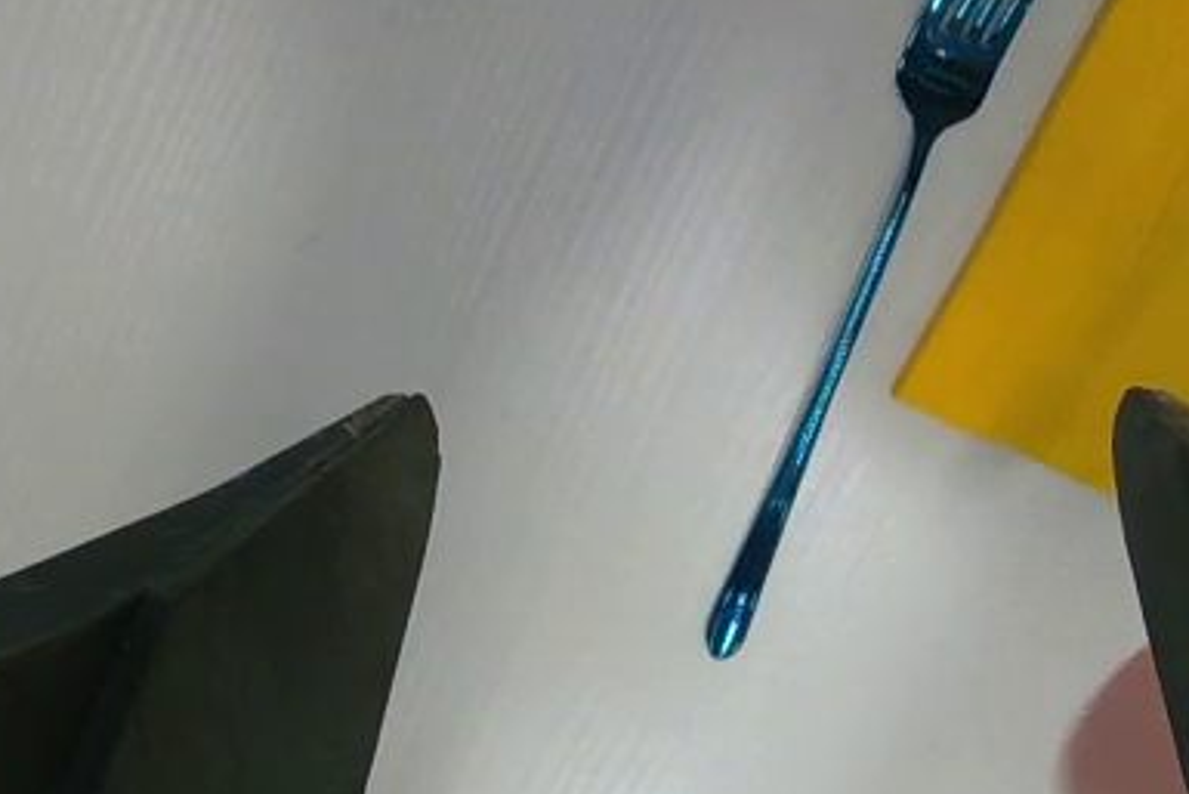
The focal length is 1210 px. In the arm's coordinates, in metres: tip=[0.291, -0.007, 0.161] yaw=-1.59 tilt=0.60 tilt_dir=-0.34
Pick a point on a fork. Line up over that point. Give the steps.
Fork: at (946, 75)
Where the gripper would land: (646, 169)
Gap right in the image ≈ 0.073 m
Gap up in the image ≈ 0.020 m
Image right, in the arm's axes = (cos(yaw), sin(yaw)) = (cos(-1.59), sin(-1.59)) = (-0.019, -1.000)
Image up, in the arm's axes = (-sin(yaw), cos(yaw)) = (1.000, -0.019)
Move = gap right * image right + gap up * image up = 0.073 * (-0.019, -1.000) + 0.020 * (1.000, -0.019) = (0.019, -0.073) m
Target = tip + move = (0.291, -0.007) + (0.019, -0.073) = (0.310, -0.080) m
Distance to move = sqrt(0.019^2 + (-0.073)^2) = 0.075 m
Lined up to begin with (within 0.02 m)? 0.075 >= 0.02, so no
